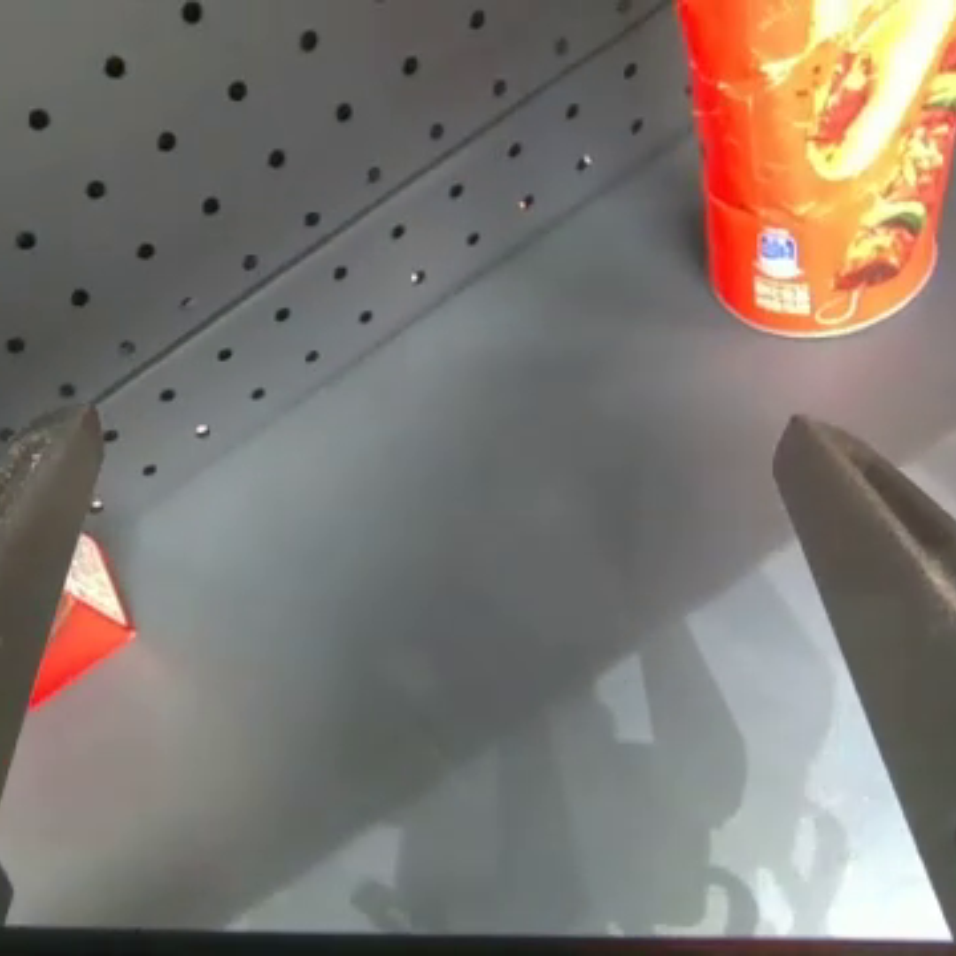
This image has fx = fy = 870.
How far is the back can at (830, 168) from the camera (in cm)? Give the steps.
True size ≈ 6.6 cm
Edges: (702, 168), (949, 168)
Apparent size = 949 - 702 = 247 px
Distance = focal length × true size / apparent size = 870 × 6.6 / 247 = 23.2 cm
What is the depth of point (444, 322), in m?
0.332
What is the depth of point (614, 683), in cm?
24.3
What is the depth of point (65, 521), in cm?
11.5
